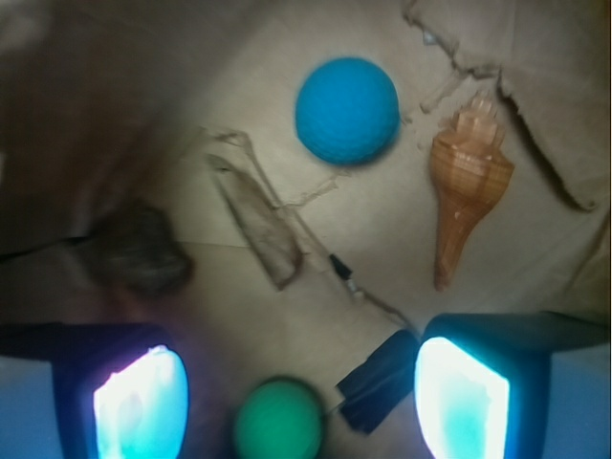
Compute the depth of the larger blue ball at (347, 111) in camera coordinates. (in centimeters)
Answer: roughly 11.2 centimeters
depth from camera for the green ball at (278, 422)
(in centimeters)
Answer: roughly 13.1 centimeters
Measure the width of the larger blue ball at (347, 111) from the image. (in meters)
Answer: roughly 0.039 meters
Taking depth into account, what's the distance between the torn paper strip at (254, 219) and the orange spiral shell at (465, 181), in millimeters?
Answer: roughly 83 millimeters
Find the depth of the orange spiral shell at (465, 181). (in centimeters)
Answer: roughly 11.7 centimeters
